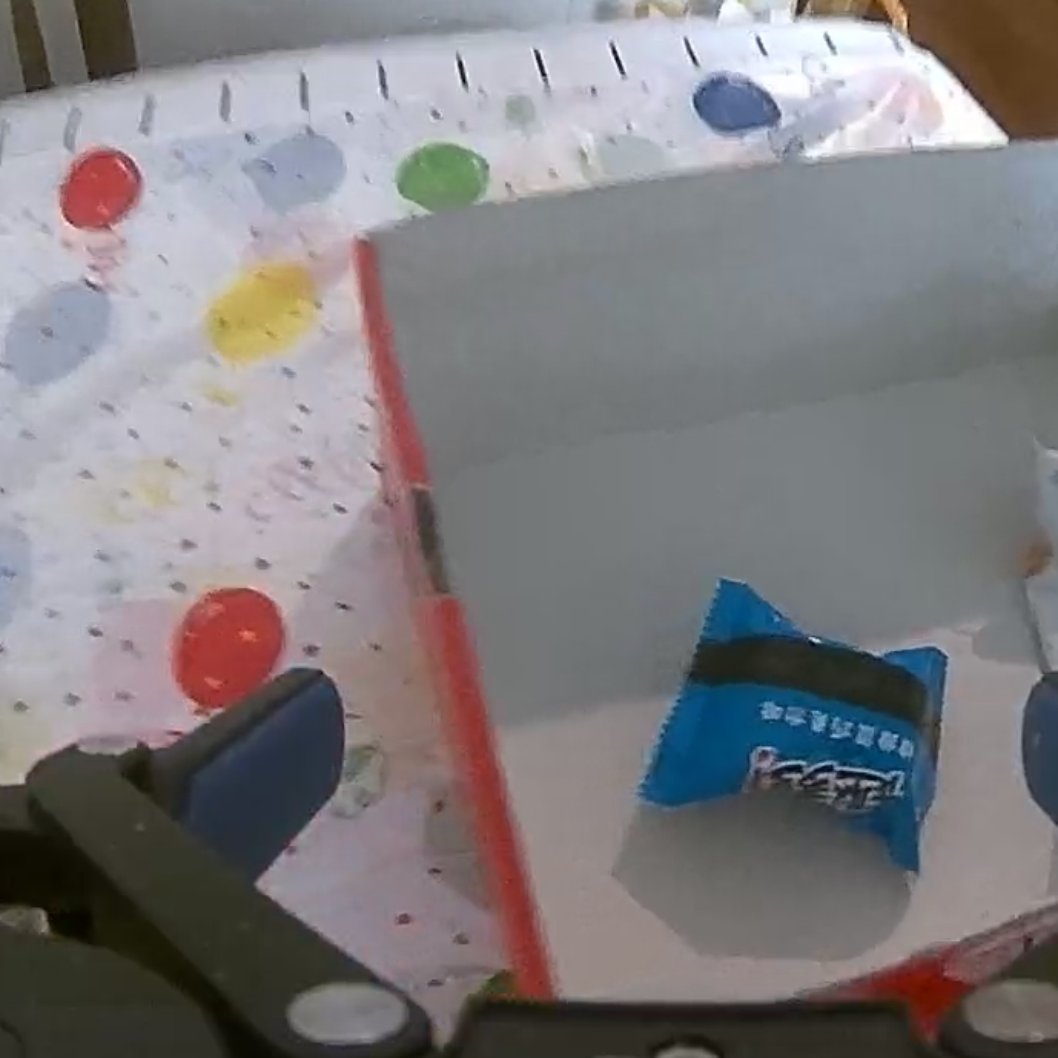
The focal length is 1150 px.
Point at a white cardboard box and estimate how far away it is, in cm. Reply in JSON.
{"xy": [794, 380], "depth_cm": 38.8}
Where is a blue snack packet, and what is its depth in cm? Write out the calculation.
Location: (777, 705)
Endpoints: (681, 689), (935, 756)
Apparent size = sqrt((935 - 681)**2 + (756 - 689)**2) = 263 px
Actual size ~ 7.0 cm
Distance = focal length * actual size / apparent size = 1150 * 7.0 / 263 = 30.6 cm
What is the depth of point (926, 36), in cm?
201.3
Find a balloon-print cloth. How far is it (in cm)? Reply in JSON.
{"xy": [9, 393], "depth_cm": 36.4}
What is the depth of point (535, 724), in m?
0.314
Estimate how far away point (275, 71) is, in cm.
50.0
